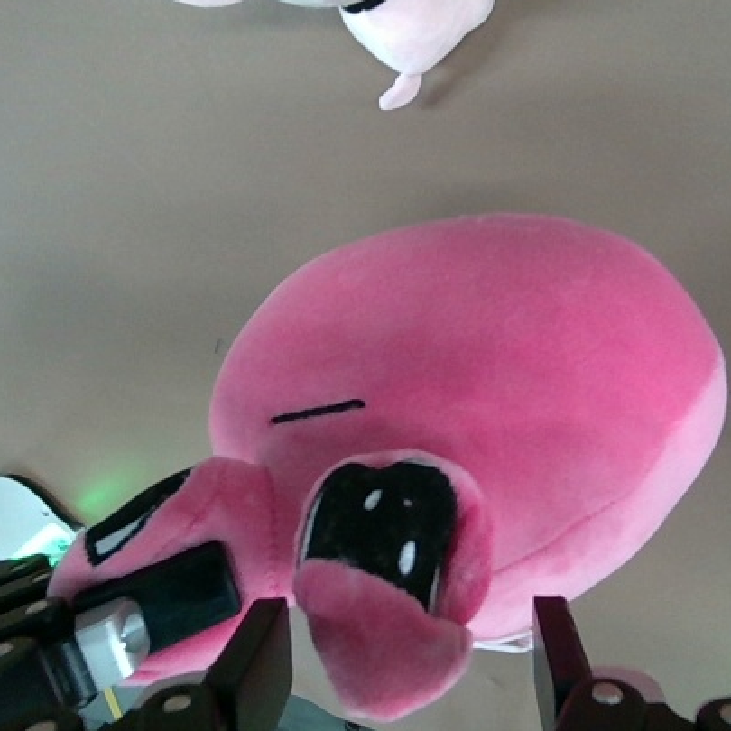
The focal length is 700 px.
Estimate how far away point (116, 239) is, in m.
0.675
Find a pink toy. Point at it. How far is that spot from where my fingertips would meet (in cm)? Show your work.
Where the fingertips would meet: pixel (409, 627), depth ≈ 16.4 cm
Pink toy: pixel (464, 410), depth ≈ 16.9 cm
Ahead = object depth - fingertip depth = 16.9 - 16.4 = 0.5 cm
Right of the fingertips ≈ 1.3 cm
Down from the fingertips ≈ -5.1 cm
Distance = √(ahead² + right² + down²) = √(0.5² + 1.3² + (-5.1)²) = 5.3 cm
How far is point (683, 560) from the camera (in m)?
0.598
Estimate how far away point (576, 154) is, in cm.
47.7
